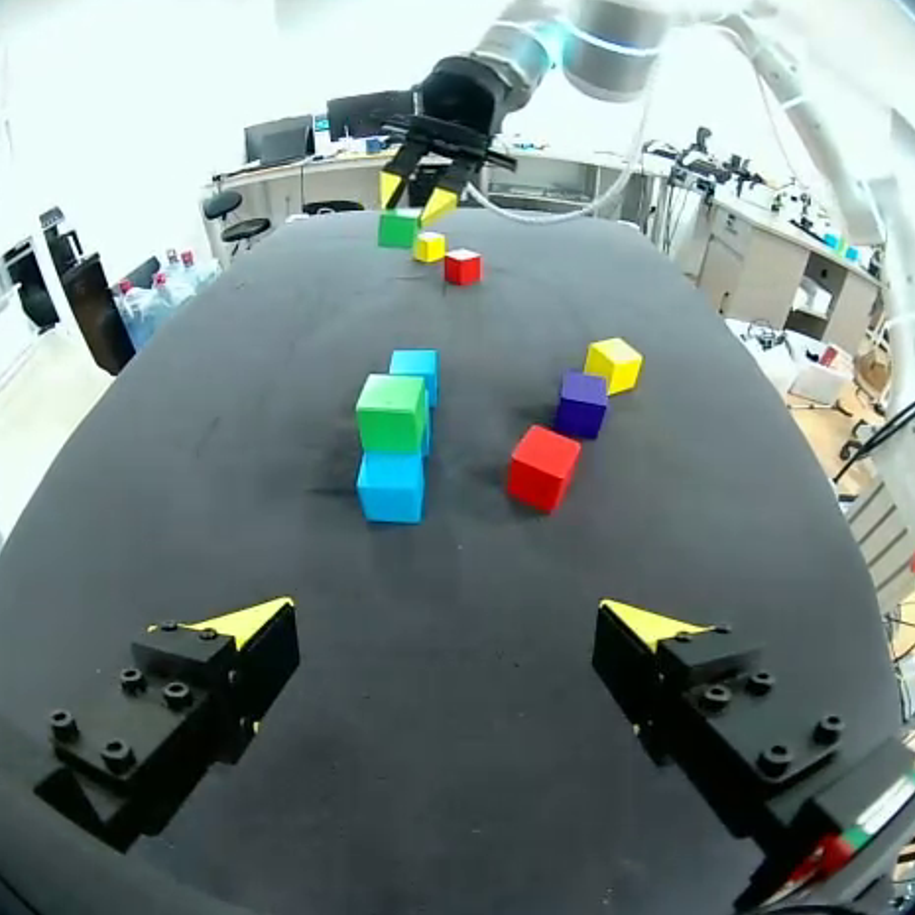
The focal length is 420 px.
The real width of the red cube near column 546, row 457 is roughly 3 centimeters.
Between the purple cube near column 585, row 392 and the red cube near column 546, row 457, the one closer to the camera is the red cube.
Straight-line distance, the yellow cube near column 610, row 359 to the purple cube near column 585, row 392: 5 centimeters.
